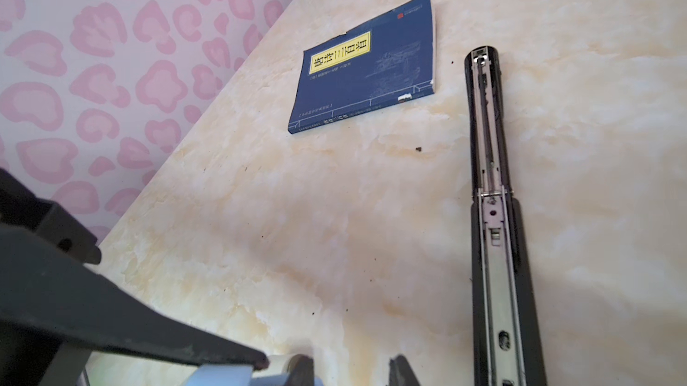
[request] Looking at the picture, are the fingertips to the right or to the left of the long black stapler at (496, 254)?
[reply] left
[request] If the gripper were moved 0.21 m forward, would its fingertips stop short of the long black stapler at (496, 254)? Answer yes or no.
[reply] no
